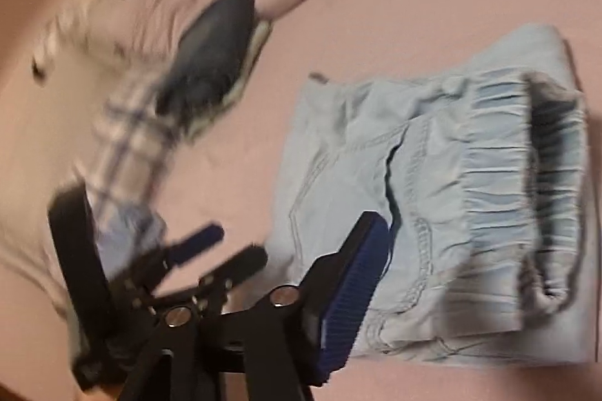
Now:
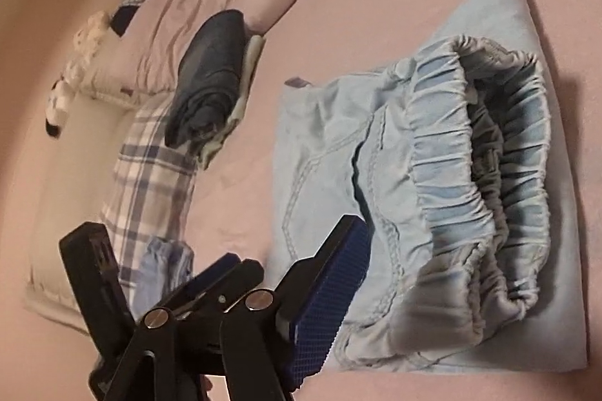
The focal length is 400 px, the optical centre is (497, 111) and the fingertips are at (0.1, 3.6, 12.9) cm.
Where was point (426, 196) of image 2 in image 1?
[475, 201]
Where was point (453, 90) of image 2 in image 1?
[516, 113]
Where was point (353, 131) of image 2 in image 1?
[381, 134]
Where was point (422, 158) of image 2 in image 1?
[476, 167]
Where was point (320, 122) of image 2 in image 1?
[344, 120]
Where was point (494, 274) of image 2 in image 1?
[531, 273]
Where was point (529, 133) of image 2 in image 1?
[565, 158]
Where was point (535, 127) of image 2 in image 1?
[571, 154]
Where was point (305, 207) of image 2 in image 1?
[317, 199]
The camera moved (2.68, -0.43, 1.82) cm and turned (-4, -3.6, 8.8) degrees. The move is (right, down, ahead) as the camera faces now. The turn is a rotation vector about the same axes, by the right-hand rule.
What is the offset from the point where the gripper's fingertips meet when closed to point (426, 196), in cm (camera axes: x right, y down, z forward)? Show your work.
Match in image 1: (475, 201)
Lens distortion: small
With the camera's turn undone = (475, 201) rotated by (4, 3.6, -8.8) degrees = (512, 172)
Parallax in x = 512 - 426 = 86 px
Pixels from centre = 512 - 497 = 15 px
Depth = (focal length * move right - pixels from centre * move ahead) / parallax = (400 * 2.68 - 15 * 1.82) / 86 = (1072 - 27.3) / 86 = 1044.7 / 86 = 12.1 cm
Right of the camera = (x - centre x) * depth / focal length = (426 - 497) * 12.1 / 400 = -2.1 cm
Down from the camera = (y - centre y) * depth / focal length = (196 - 111) * 12.1 / 400 = 2.6 cm
From the fingertips = (right, down, depth) - fingertips = (-2.1, 2.6, 12.1) - (0.1, 3.6, 12.9) = (-2.2, -1.0, -0.8) cm
Is that point where the fingertips would close? maybe
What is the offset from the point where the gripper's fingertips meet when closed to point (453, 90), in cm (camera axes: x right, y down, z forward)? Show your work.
Match in image 1: (516, 113)
Lens distortion: small
With the camera's turn undone = (516, 113) rotated by (4, 3.6, -8.8) degrees = (539, 80)
Parallax in x = 539 - 453 = 86 px
Pixels from centre = 539 - 497 = 42 px
Depth = (focal length * move right - pixels from centre * move ahead) / parallax = (400 * 2.68 - 42 * 1.82) / 86 = (1072 - 76.44) / 86 = 995.56 / 86 = 11.6 cm
Right of the camera = (x - centre x) * depth / focal length = (453 - 497) * 11.6 / 400 = -1.3 cm
Down from the camera = (y - centre y) * depth / focal length = (90 - 111) * 11.6 / 400 = -0.6 cm
From the fingertips = (right, down, depth) - fingertips = (-1.3, -0.6, 11.6) - (0.1, 3.6, 12.9) = (-1.4, -4.2, -1.3) cm
Is that point where the fingertips would close? no
